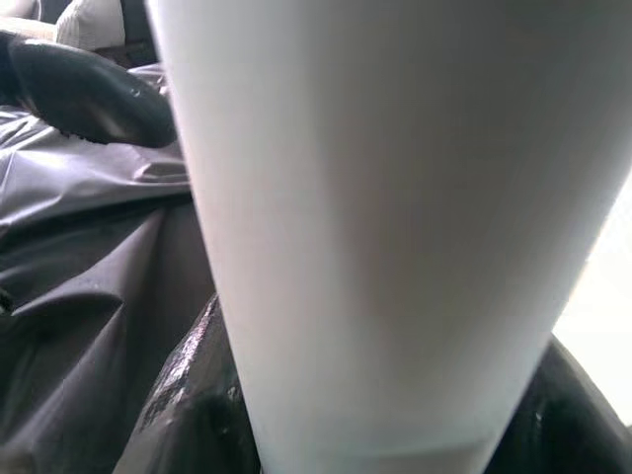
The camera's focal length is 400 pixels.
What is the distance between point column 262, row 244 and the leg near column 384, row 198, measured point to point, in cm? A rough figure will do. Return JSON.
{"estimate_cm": 2}
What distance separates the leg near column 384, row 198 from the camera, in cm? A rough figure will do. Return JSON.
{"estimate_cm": 5}
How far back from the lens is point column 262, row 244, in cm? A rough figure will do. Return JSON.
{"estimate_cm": 6}
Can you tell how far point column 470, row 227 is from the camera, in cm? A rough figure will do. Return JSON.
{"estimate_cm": 5}
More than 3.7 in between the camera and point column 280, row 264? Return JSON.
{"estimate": false}
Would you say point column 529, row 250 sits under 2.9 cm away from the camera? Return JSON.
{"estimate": false}
